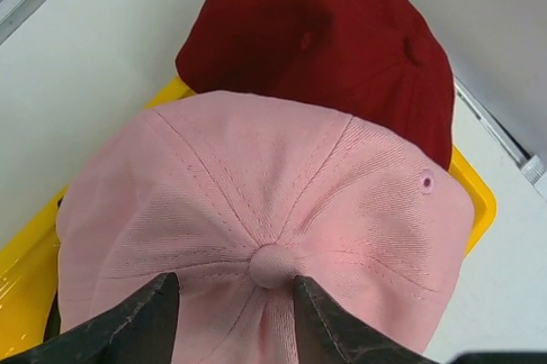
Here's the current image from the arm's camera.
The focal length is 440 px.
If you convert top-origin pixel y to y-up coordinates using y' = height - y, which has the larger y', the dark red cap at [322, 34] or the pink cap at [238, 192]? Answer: the dark red cap
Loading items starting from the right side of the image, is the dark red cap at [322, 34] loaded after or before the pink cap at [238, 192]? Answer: before
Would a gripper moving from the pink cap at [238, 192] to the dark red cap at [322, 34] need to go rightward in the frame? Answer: yes
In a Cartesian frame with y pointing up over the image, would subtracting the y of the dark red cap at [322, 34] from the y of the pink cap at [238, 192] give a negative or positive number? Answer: negative
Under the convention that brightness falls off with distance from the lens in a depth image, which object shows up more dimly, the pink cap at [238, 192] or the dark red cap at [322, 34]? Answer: the dark red cap
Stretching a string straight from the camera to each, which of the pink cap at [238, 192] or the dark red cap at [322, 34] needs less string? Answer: the pink cap
